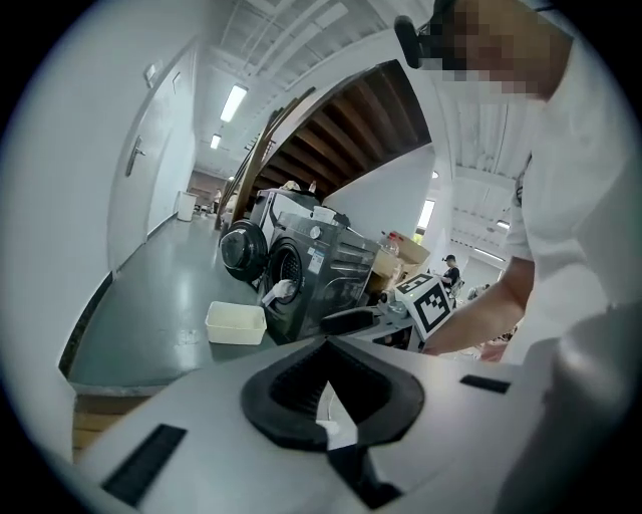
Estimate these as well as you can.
If I drew a straight line from the spot at (193, 240) to the machine @ (323, 273), how long would it be, in cm?
~277.0 cm
Can the camera see the basket right now? Write 1 for yes and 0 for no.
1
